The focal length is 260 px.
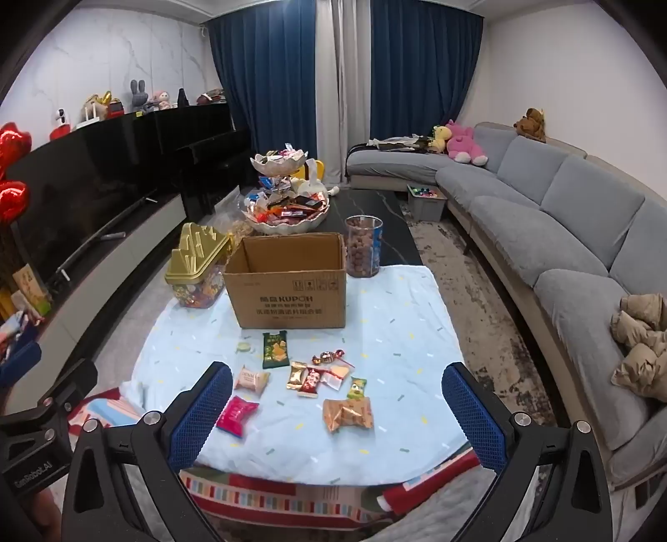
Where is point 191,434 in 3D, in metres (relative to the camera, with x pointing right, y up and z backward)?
(-0.049, -0.049, -0.066)

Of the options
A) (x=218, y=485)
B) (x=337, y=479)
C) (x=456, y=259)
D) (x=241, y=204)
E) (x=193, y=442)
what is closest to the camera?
(x=193, y=442)

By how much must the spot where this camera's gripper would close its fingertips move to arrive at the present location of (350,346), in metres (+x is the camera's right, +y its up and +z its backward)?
(0.025, -0.082, -0.374)

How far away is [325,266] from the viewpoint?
0.611 meters

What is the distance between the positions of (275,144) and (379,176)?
1.327 meters

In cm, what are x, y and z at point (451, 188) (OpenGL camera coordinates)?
(78.2, 67.6, -154.5)

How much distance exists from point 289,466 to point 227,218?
0.736 m

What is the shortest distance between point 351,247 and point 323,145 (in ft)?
7.645

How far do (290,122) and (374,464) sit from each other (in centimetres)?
291.3

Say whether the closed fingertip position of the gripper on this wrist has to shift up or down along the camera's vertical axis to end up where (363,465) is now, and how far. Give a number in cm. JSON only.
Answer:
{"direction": "down", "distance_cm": 23.1}

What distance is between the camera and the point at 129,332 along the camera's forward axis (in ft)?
3.430

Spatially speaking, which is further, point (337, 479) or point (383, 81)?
point (383, 81)

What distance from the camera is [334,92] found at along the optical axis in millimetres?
2113

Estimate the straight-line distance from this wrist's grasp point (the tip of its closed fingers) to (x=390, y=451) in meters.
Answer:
0.308

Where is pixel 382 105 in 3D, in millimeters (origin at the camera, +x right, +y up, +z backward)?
(488, 1949, -2226)

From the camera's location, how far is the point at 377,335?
1.715ft

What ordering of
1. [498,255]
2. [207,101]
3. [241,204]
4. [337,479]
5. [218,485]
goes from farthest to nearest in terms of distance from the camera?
[207,101], [498,255], [241,204], [218,485], [337,479]

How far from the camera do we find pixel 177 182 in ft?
5.223

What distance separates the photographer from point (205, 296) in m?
0.587

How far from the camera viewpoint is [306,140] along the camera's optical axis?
2.454 m

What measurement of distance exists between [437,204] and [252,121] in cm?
216.7

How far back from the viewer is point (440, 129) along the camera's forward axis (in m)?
2.160

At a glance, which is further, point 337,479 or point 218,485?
point 218,485

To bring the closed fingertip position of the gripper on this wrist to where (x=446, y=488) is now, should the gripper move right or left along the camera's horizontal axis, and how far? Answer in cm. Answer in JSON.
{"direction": "right", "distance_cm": 15.0}

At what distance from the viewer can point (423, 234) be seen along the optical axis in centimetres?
170.9

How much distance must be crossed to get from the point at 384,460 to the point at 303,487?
19.0 centimetres

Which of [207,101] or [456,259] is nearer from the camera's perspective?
[456,259]
